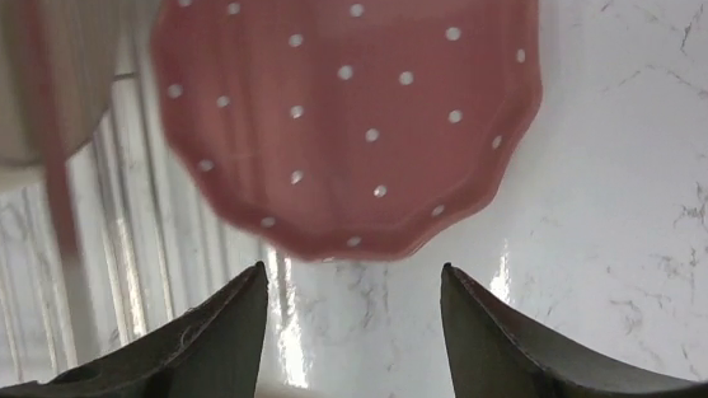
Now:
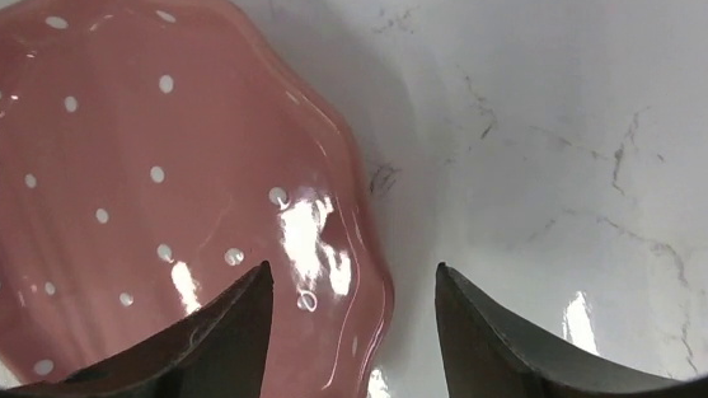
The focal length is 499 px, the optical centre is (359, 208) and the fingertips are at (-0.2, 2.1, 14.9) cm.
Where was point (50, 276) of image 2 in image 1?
[227, 91]
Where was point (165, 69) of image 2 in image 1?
out of view
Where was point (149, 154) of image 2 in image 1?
out of view
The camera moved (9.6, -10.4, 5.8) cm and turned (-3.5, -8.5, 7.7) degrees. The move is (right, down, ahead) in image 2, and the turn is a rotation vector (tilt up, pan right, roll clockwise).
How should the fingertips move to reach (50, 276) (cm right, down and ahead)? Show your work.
Match in image 1: (227, 91)
Lens distortion: small
With the camera's turn undone = (227, 91) rotated by (3.5, 8.5, -7.7) degrees = (286, 76)
Parallax in x = 286 - 50 = 236 px
Pixels from centre = 286 - 359 = -73 px
Depth = (focal length * move right - pixels from centre * move ahead) / parallax = (499 * 9.6 - (-73) * 5.8) / 236 = (4790.4 - (-423.4)) / 236 = 5213.8 / 236 = 22.1 cm
Right of the camera ≈ -13.9 cm
Down from the camera ≈ 3.1 cm
Offset = (right, down, depth) - fingertips = (-13.9, 3.1, 22.1) - (-0.2, 2.1, 14.9) = (-13.7, 1.0, 7.2) cm
Would the fingertips close on that exact spot? no
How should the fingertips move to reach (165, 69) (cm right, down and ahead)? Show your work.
Match in image 1: out of view, so can't triangulate
Depth by eye ≈ 17.0 cm
Right of the camera = (x - centre x) * depth / focal length = (165 - 359) * 17.0 / 499 = -6.6 cm
Down from the camera = (y - centre y) * depth / focal length = (69 - 208) * 17.0 / 499 = -4.7 cm
Offset = (right, down, depth) - fingertips = (-6.6, -4.7, 17.0) - (-0.2, 2.1, 14.9) = (-6.4, -6.8, 2.1) cm
Would the fingertips close on that exact spot? no
